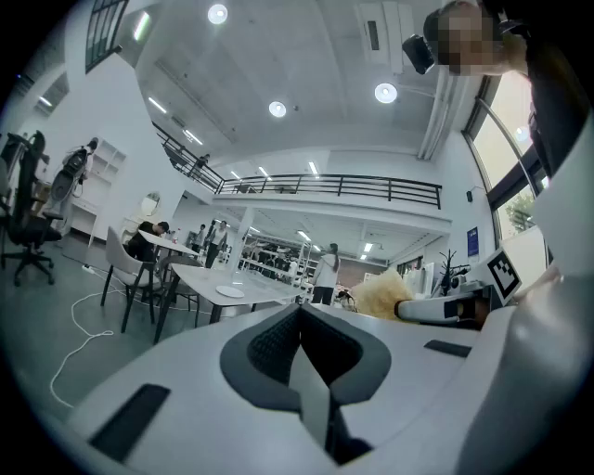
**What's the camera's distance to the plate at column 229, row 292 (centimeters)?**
67.2 cm.

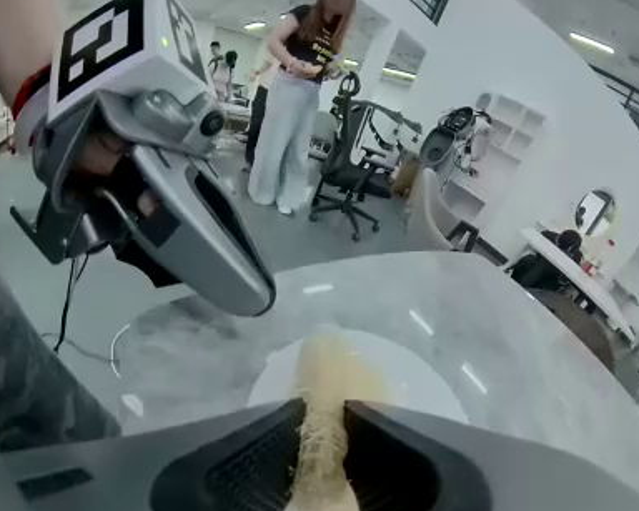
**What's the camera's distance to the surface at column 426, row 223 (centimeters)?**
85.6 cm.

